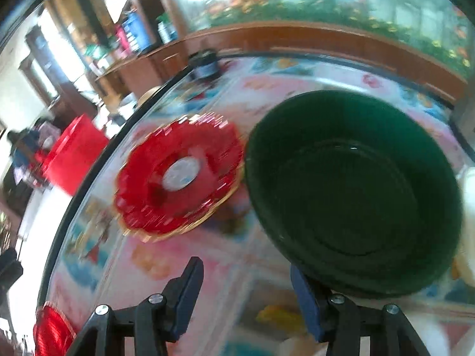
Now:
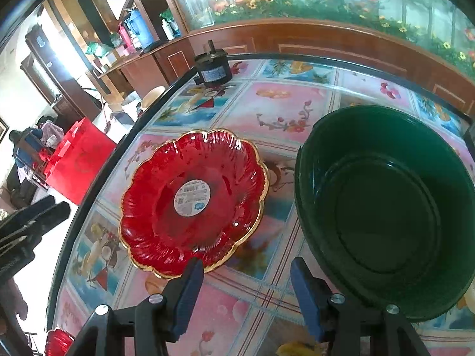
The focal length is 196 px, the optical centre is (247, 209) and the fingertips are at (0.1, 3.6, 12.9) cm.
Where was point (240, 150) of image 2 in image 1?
[225, 130]
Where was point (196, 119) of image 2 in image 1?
[188, 110]
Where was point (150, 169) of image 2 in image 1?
[144, 150]
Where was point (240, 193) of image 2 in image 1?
[223, 167]
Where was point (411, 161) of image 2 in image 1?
[380, 144]
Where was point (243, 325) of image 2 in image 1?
[224, 289]
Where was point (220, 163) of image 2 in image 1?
[206, 143]
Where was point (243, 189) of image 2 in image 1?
[226, 164]
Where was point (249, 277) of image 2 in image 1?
[229, 241]
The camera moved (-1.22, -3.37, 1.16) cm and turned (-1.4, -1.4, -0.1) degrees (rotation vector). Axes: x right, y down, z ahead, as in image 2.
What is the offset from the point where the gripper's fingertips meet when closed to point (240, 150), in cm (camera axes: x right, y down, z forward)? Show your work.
In image 1: (225, 130)
Lens distortion: too large to triangulate
Depth by eye ≈ 18.7 cm
Right of the camera ≈ -0.6 cm
Down from the camera ≈ -5.8 cm
Offset = (right, down, depth) - fingertips = (-0.6, -5.8, 18.7) - (0.1, 3.6, 12.9) = (-0.7, -9.4, 5.8) cm
Between the fingers? no
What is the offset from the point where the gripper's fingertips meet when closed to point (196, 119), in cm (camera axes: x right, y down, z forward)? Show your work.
In image 1: (188, 110)
Lens distortion: too large to triangulate
Depth by eye ≈ 26.3 cm
Right of the camera ≈ -7.6 cm
Down from the camera ≈ -13.5 cm
Offset = (right, down, depth) - fingertips = (-7.6, -13.5, 26.3) - (0.1, 3.6, 12.9) = (-7.7, -17.1, 13.4) cm
Between the fingers? no
